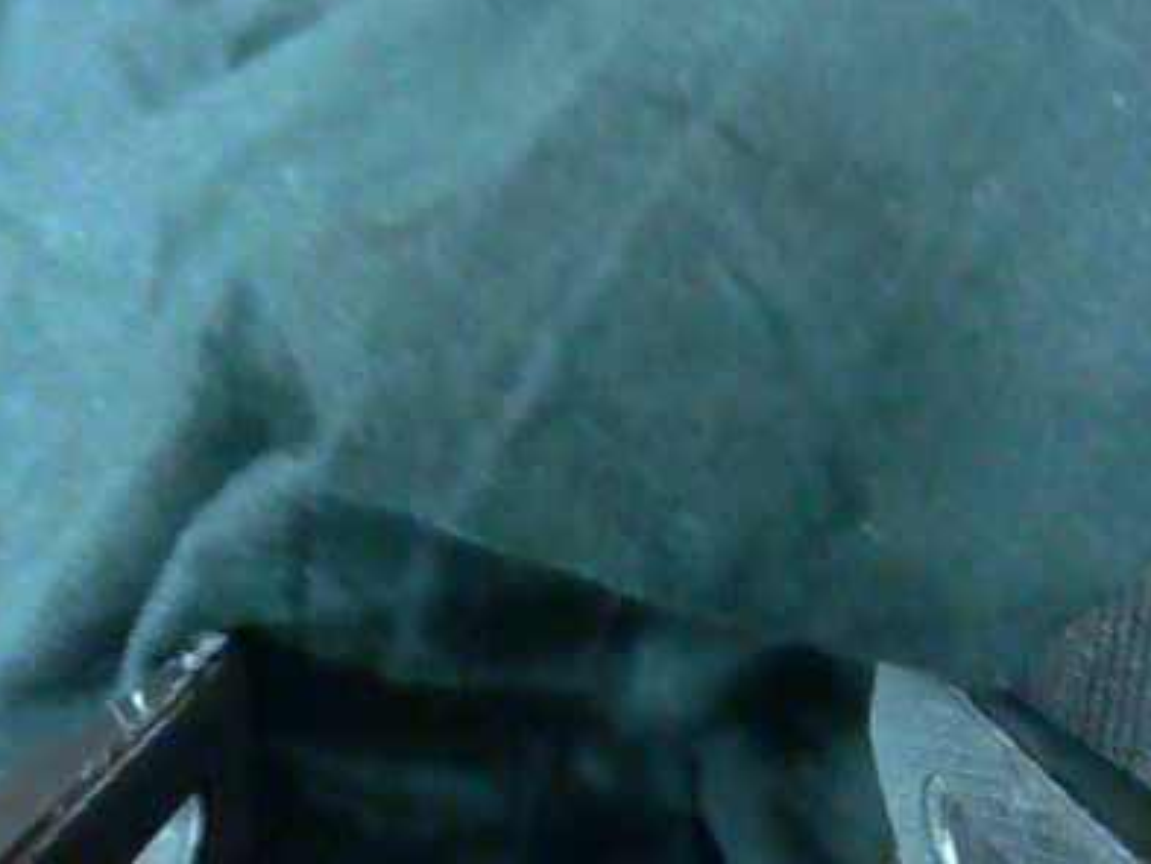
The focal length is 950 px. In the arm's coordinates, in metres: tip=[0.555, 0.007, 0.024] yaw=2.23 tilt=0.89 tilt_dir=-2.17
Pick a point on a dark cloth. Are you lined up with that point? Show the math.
Dark cloth: pixel (944, 326)
Where the gripper would land if it went straight down: (659, 693)
Offset right in the picture ≈ 0.038 m
Offset up in the picture ≈ 0.028 m
Picture right, in the arm's axes = (cos(yaw), sin(yaw)) = (cos(2.23), sin(2.23)) = (-0.612, 0.790)
Picture up, in the arm's axes = (-sin(yaw), cos(yaw)) = (-0.790, -0.612)
Move = offset right * picture right + offset up * picture up = 0.038 * (-0.612, 0.790) + 0.028 * (-0.790, -0.612) = (-0.045, 0.013) m
New position = tip + move = (0.555, 0.007) + (-0.045, 0.013) = (0.510, 0.020) m
Distance to move = sqrt((-0.045)^2 + 0.013^2) = 0.047 m
Lined up (within 0.02 m)? 0.047 >= 0.02, so no
